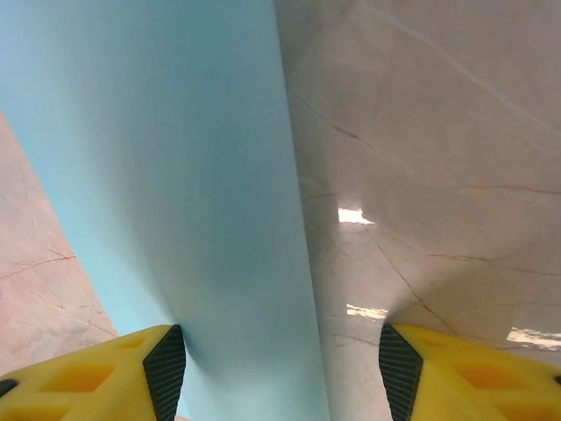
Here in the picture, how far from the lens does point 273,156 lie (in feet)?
0.244

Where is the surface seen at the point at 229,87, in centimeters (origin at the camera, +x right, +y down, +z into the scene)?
(-1.0, -2.5, 7.0)

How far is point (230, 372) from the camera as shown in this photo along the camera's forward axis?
0.388 feet

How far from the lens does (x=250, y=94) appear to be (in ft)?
0.226

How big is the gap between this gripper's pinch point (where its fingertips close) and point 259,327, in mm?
12

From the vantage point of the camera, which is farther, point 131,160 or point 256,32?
point 131,160

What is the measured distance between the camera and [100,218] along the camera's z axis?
0.352 ft

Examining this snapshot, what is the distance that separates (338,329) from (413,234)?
0.128ft

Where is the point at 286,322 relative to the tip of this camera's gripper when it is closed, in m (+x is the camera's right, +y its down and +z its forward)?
(0.001, -0.003, 0.007)

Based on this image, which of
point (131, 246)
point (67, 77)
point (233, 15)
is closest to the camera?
point (233, 15)

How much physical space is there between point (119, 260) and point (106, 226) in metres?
0.013

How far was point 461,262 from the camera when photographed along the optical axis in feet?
0.239

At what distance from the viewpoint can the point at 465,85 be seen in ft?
0.182

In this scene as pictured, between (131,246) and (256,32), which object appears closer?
(256,32)

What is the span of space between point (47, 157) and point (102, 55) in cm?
4.3

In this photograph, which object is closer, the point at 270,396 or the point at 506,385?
the point at 506,385

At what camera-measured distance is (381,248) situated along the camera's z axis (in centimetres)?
7.8

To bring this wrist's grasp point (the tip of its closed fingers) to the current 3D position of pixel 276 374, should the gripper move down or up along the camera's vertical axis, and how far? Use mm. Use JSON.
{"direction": "down", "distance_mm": 18}

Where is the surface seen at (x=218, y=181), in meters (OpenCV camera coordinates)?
(-0.014, -0.007, 0.082)

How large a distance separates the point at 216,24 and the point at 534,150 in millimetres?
60

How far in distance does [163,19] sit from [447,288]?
0.083 meters

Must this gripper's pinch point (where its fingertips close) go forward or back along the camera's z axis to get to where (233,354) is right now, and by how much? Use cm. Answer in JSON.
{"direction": "forward", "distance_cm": 1.9}

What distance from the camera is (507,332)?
0.256 feet

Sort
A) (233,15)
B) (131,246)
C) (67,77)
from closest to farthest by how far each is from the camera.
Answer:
(233,15) → (67,77) → (131,246)

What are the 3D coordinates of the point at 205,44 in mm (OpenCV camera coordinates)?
(-14, -32, 66)

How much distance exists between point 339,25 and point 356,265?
0.052 meters

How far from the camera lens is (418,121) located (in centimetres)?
6.1
